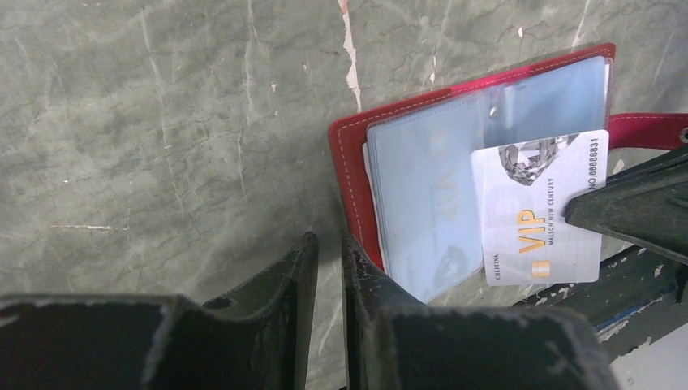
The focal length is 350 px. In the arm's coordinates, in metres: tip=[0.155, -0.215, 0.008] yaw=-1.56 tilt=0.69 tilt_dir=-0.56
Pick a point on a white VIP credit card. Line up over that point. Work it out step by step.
White VIP credit card: pixel (531, 174)
Going straight down, the gripper lands at: (324, 233)
Gap right in the picture: about 0.090 m
Gap up in the picture: about 0.024 m
Picture right, in the arm's axes = (cos(yaw), sin(yaw)) = (cos(-1.56), sin(-1.56)) = (0.011, -1.000)
Picture up, in the arm's axes = (-sin(yaw), cos(yaw)) = (1.000, 0.011)
Move = gap right * picture right + gap up * picture up = 0.090 * (0.011, -1.000) + 0.024 * (1.000, 0.011) = (0.025, -0.090) m
Target = tip + move = (0.155, -0.215) + (0.025, -0.090) = (0.180, -0.305) m
Length of the move = sqrt(0.025^2 + (-0.090)^2) = 0.093 m
Lined up before the move (within 0.02 m)? 0.093 >= 0.02, so no
